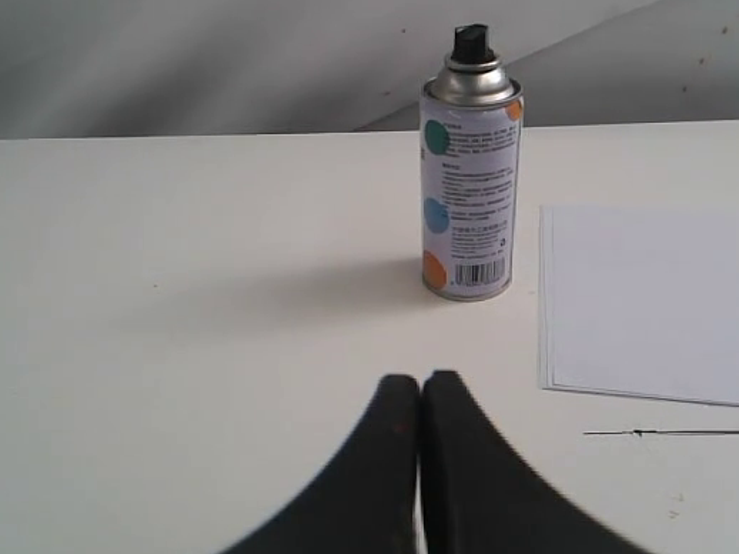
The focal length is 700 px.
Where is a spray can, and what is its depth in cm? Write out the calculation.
Position in the image: (472, 189)
Edge pixels: (472, 24), (472, 300)
Size in pixels = 300 - 24 = 276 px
Actual size ≈ 16.9 cm
Depth = focal length * actual size / size in pixels = 700 * 16.9 / 276 = 42.9 cm
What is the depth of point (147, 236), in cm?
53.5
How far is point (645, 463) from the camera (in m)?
0.343
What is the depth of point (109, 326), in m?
0.443
